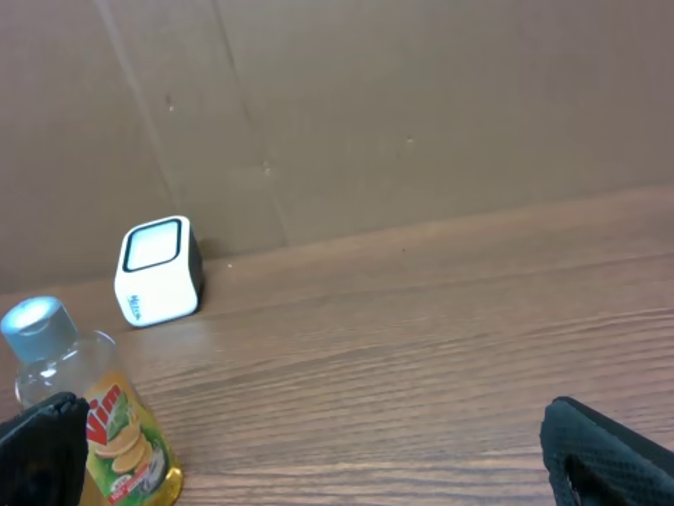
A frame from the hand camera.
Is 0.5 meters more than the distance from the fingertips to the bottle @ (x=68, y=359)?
Yes

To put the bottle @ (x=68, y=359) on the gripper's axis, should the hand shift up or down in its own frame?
Down

